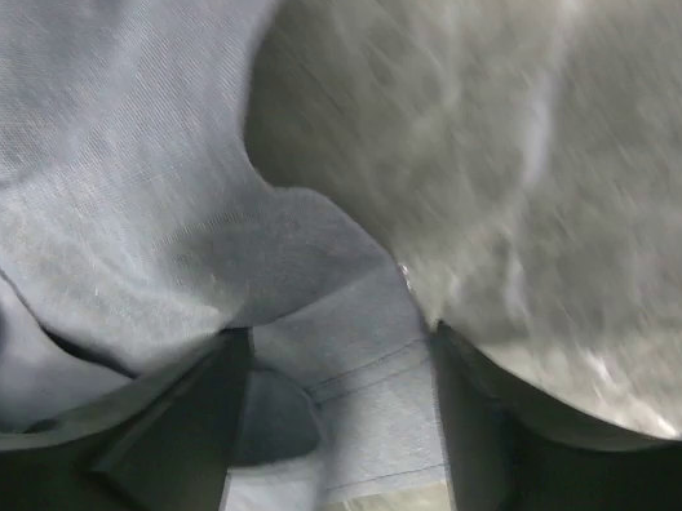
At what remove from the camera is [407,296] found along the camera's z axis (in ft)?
0.47

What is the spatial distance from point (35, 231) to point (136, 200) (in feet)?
0.12

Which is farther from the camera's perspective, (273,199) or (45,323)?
(45,323)

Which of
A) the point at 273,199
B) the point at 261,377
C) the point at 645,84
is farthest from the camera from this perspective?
the point at 261,377

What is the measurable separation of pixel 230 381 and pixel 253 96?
0.07 meters

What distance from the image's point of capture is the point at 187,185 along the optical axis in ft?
0.42

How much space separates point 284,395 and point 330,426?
1.8cm

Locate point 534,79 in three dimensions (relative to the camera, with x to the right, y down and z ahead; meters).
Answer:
(0.043, -0.040, 0.113)

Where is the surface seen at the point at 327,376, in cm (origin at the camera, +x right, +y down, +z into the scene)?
(-0.4, 3.7, 15.4)

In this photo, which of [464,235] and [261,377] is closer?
[464,235]

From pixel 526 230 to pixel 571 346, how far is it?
0.04 meters

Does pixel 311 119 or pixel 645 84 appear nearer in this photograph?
pixel 645 84

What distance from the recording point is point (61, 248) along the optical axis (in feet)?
0.48

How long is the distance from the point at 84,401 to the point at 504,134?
0.14 m

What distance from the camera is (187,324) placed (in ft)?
0.48

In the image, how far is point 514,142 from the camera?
0.12 metres

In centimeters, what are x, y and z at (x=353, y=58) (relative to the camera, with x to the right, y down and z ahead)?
(0.3, -4.7, 12.3)

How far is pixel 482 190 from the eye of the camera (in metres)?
0.13

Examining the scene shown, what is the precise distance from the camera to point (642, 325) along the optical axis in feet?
0.43

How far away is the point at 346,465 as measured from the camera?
16.7cm

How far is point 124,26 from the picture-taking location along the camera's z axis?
0.12 m

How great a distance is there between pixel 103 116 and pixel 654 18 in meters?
0.13

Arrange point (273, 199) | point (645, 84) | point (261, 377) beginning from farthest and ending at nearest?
point (261, 377)
point (273, 199)
point (645, 84)
